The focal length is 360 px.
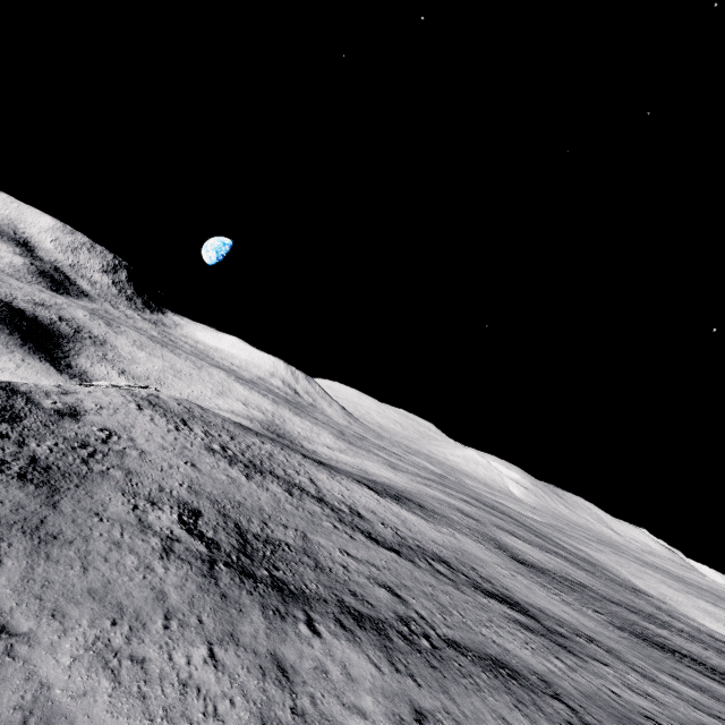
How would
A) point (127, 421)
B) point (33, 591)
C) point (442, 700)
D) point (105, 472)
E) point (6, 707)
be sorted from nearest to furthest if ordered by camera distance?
1. point (6, 707)
2. point (33, 591)
3. point (442, 700)
4. point (105, 472)
5. point (127, 421)

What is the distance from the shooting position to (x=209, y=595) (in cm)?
1225

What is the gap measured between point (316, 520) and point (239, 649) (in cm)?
1623

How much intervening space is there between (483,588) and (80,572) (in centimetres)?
2626

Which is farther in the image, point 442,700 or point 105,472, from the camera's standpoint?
point 105,472

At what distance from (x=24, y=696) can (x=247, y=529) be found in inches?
504

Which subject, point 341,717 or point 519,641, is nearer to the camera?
point 341,717

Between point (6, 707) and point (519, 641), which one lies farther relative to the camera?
point (519, 641)

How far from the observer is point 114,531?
14.0 m

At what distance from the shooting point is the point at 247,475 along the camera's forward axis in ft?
96.5

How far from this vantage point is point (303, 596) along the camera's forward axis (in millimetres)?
14727

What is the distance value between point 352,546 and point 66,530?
52.4 ft

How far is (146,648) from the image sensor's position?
357 inches

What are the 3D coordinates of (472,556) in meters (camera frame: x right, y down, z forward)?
(11.09, 19.51, 36.41)

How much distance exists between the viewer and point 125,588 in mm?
10961

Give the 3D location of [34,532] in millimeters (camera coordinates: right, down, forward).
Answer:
(-10779, 5603, 11914)

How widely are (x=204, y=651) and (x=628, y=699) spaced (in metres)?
21.3

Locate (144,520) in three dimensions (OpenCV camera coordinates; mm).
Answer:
(-9498, 6883, 15789)

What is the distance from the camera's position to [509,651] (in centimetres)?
1773

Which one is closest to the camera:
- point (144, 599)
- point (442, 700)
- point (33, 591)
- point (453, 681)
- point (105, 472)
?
point (33, 591)

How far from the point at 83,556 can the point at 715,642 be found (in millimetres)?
79872

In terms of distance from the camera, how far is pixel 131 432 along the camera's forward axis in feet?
88.3

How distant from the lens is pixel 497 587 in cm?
2933
